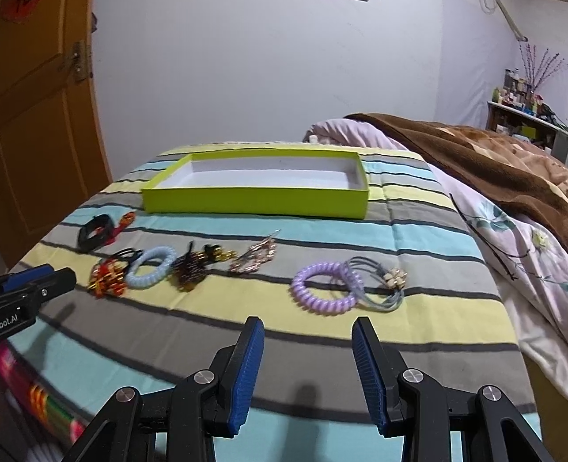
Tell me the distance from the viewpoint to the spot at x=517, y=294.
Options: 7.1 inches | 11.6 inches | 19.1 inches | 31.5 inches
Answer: 11.6 inches
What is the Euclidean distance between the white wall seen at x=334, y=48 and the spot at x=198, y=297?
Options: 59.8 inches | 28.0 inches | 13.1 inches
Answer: 59.8 inches
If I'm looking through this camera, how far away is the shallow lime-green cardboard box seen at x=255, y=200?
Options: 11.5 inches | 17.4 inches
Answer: 11.5 inches
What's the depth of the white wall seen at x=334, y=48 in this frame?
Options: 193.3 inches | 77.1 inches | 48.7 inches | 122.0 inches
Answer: 48.7 inches
